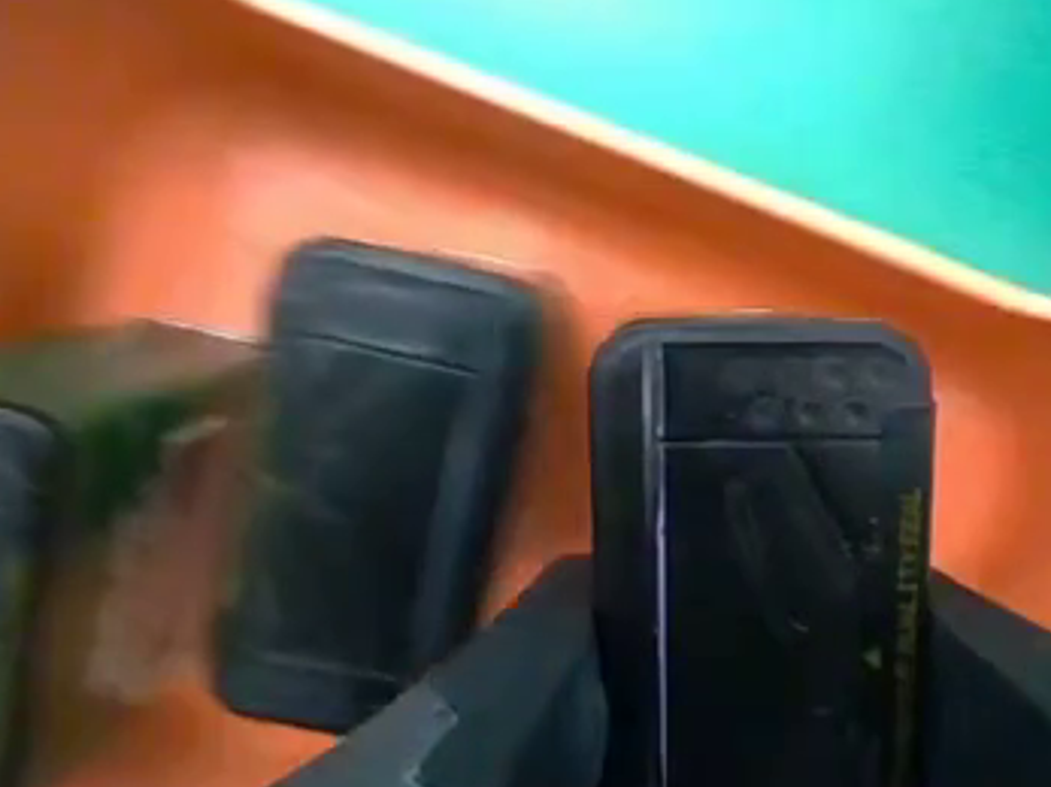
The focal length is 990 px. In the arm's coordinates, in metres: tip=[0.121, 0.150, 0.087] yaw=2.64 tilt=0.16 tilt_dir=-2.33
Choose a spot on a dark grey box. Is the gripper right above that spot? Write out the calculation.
Dark grey box: pixel (764, 488)
Spot straight below the gripper: (745, 598)
Offset right in the image ~ -0.001 m
Offset up in the image ~ 0.018 m
Image right, in the arm's axes = (cos(yaw), sin(yaw)) = (cos(2.64), sin(2.64)) = (-0.877, 0.481)
Image up, in the arm's axes = (-sin(yaw), cos(yaw)) = (-0.481, -0.877)
Move = offset right * image right + offset up * image up = -0.001 * (-0.877, 0.481) + 0.018 * (-0.481, -0.877) = (-0.008, -0.016) m
New position = tip + move = (0.121, 0.150) + (-0.008, -0.016) = (0.113, 0.134) m
Distance to move = sqrt((-0.008)**2 + (-0.016)**2) = 0.018 m
Lined up (within 0.02 m)? 0.018 < 0.02, so yes
